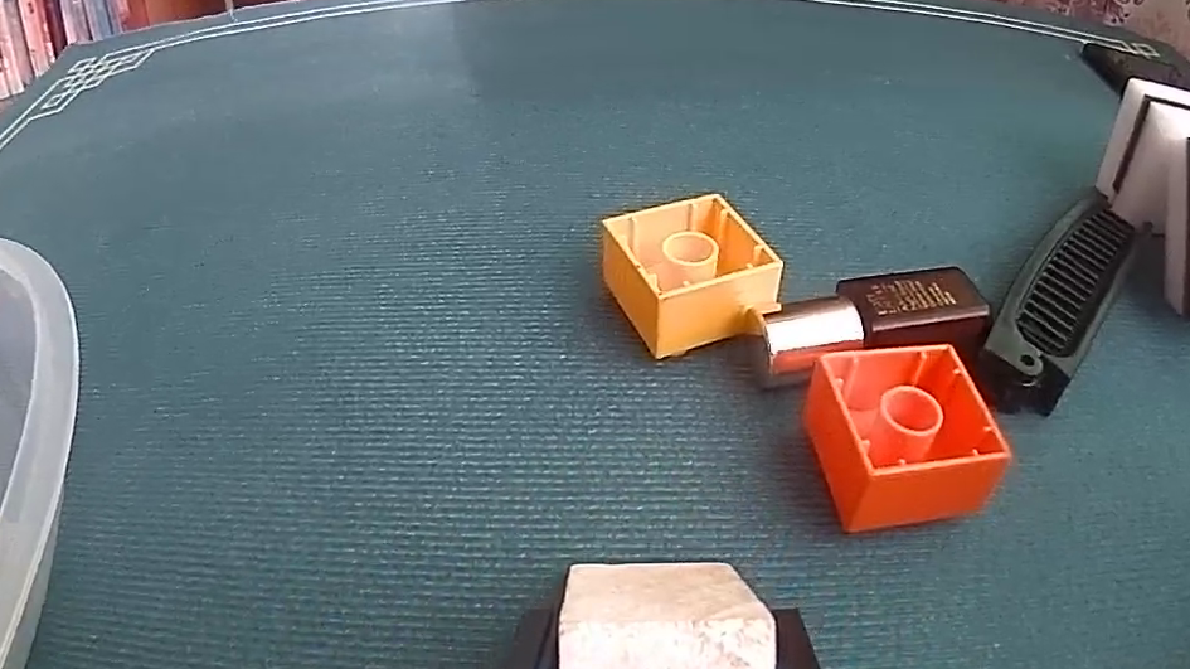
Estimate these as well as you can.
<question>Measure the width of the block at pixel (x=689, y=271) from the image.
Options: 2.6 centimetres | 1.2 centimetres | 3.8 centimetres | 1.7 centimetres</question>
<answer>3.8 centimetres</answer>
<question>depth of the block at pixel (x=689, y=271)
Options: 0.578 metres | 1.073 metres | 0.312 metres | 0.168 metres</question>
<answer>0.168 metres</answer>
